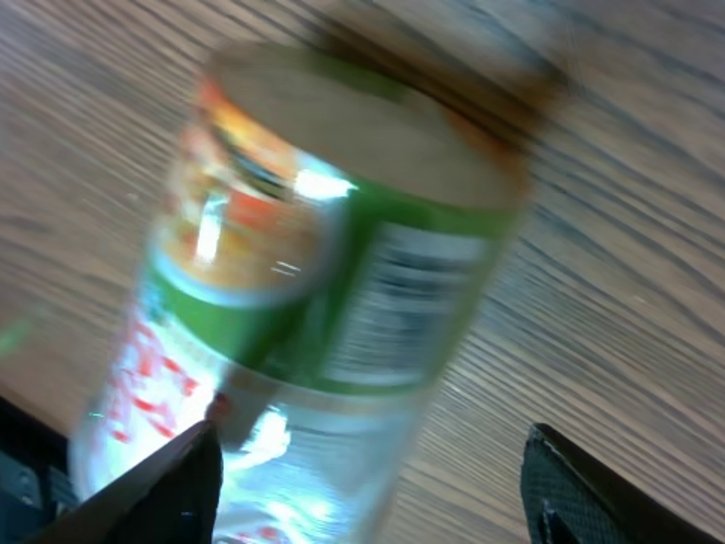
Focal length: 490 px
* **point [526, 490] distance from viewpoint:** 0.093 meters
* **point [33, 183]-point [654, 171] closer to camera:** point [654, 171]
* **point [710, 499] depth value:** 0.166 meters
